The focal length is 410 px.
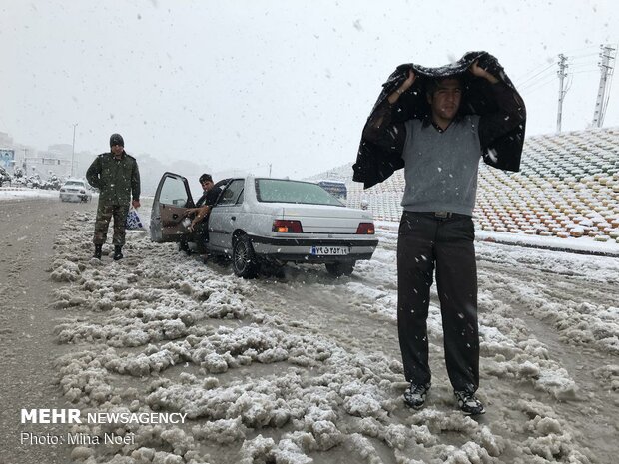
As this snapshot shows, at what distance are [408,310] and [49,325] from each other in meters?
2.93

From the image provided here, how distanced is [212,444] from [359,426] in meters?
0.74

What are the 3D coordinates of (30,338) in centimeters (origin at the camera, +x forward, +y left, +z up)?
(308, 211, -81)

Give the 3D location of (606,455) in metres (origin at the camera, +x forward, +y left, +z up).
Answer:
(2.00, -1.45, -1.10)

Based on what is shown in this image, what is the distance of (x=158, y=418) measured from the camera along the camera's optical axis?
2.12m

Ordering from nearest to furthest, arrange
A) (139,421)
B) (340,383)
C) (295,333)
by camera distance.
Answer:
(139,421), (340,383), (295,333)

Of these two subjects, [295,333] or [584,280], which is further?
[584,280]

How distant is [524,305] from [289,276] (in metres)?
2.98

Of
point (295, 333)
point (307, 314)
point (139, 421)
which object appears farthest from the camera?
point (307, 314)

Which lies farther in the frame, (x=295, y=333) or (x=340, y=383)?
(x=295, y=333)

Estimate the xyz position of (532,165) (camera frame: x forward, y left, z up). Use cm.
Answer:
(1909, -1045, 313)

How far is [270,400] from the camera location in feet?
7.35

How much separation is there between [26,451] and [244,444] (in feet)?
3.23

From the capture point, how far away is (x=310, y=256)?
5.16m

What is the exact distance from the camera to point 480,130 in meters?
2.36

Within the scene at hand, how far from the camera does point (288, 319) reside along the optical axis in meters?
3.83

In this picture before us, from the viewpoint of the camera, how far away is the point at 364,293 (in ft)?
16.2

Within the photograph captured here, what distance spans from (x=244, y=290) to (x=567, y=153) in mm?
19780

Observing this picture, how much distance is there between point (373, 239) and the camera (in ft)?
18.5

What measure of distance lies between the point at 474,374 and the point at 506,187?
17.8 meters

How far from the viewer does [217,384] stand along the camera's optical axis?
2.46 metres

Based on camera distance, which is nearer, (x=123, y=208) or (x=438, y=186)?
(x=438, y=186)

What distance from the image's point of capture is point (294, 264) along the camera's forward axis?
6.70m
